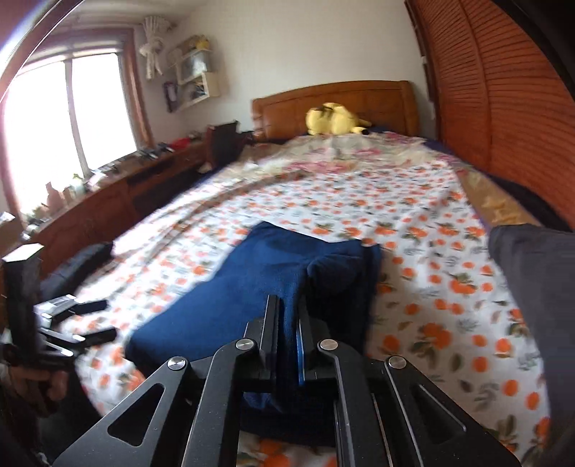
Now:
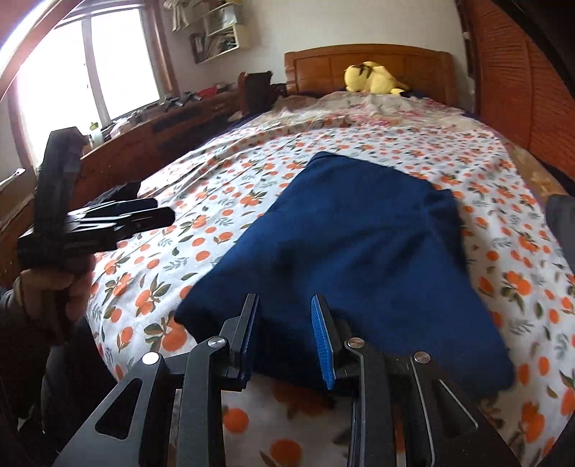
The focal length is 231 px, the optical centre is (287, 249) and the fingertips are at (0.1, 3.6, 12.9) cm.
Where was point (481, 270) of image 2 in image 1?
[391, 328]
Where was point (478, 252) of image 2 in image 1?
[393, 309]
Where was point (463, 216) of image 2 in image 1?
[387, 270]
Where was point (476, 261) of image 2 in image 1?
[387, 320]
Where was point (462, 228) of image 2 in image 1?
[382, 285]
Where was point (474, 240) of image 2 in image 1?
[394, 296]
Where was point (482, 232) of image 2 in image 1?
[406, 284]
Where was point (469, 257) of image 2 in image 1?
[379, 316]
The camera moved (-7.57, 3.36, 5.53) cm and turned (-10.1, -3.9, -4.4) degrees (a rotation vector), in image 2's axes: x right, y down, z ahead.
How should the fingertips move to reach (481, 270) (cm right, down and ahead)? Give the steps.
In image 1: (391, 328)
Lens distortion: too large to triangulate
Depth ≈ 16.9 cm
Right of the camera ≈ 19.6 cm
Down from the camera ≈ 2.1 cm
From the fingertips = (right, down, depth) - fingertips = (19.6, 2.1, 16.9) - (0.1, 3.6, 12.9) = (19.5, -1.5, 4.0) cm
Between the fingers? no
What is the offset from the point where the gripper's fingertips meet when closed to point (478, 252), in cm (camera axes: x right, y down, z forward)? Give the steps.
In image 1: (393, 309)
Lens distortion: too large to triangulate
Depth ≈ 18.6 cm
Right of the camera ≈ 20.7 cm
Down from the camera ≈ 0.3 cm
From the fingertips = (right, down, depth) - fingertips = (20.7, 0.3, 18.6) - (0.1, 3.6, 12.9) = (20.6, -3.3, 5.7) cm
Between the fingers? no
